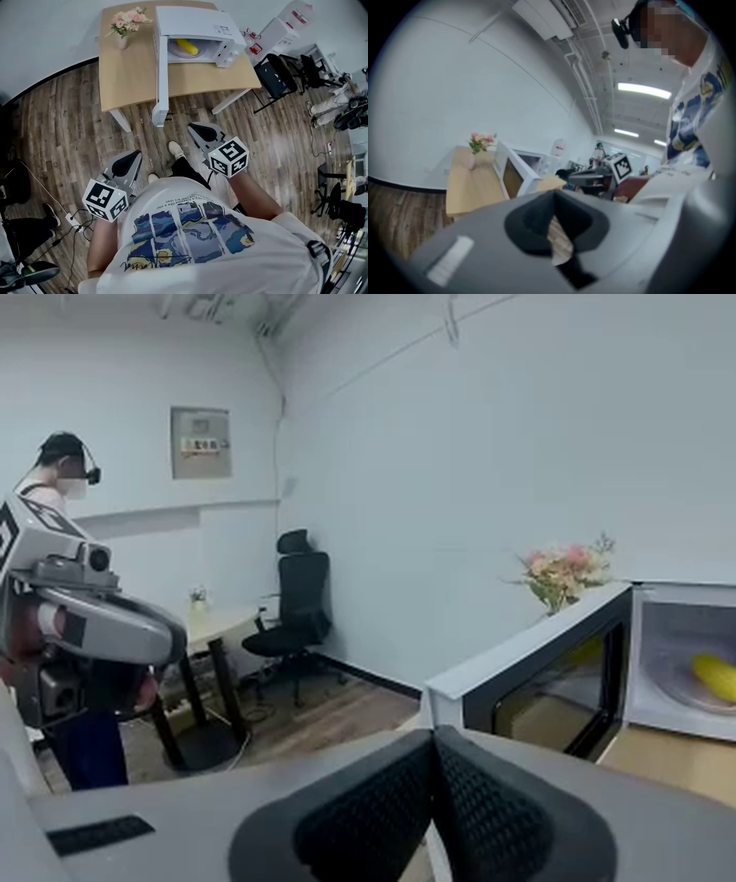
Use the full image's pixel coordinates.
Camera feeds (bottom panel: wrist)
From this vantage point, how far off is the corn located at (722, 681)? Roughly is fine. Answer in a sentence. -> Measured from the camera, the corn located at (722, 681) is 0.3 m away.
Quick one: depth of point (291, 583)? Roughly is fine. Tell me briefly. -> The image puts point (291, 583) at a depth of 2.4 m.
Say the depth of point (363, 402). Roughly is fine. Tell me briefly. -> The camera sees point (363, 402) at a depth of 1.8 m.
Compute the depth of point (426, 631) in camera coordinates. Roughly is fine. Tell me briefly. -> The z-distance from the camera to point (426, 631) is 1.8 m.
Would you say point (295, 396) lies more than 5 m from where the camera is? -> No
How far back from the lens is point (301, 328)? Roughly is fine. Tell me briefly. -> The camera is separated from point (301, 328) by 2.2 m.
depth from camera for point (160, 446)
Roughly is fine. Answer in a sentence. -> Relative to the camera, point (160, 446) sits at a depth of 2.0 m.
